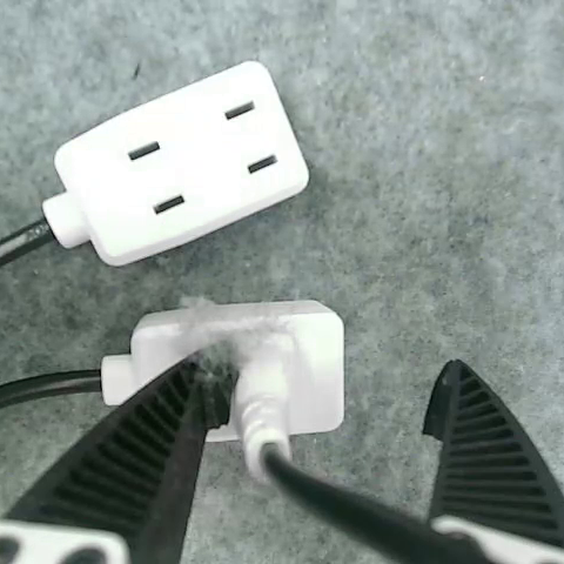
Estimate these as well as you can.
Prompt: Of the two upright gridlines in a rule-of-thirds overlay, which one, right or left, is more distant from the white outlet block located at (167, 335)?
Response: right

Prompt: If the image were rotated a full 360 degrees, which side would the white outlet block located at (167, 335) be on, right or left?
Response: left

